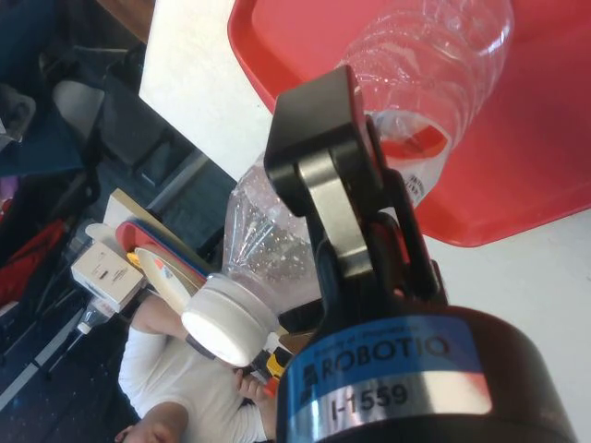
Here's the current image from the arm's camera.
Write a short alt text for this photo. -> A robot gripper at a clear plastic bottle beside a red tray, with a person in the background.
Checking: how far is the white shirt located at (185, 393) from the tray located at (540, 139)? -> around 1.7 m
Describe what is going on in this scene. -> A black robotic gripper is positioned at a clear plastic bottle above a pale table with a red tray on it. In the background there is a person in a white shirt, along with a white box and other assorted items. The view is tilted, so the room appears turned on its side.
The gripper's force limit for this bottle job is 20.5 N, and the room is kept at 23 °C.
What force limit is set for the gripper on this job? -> 20.5 N
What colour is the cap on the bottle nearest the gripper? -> The cap is white.
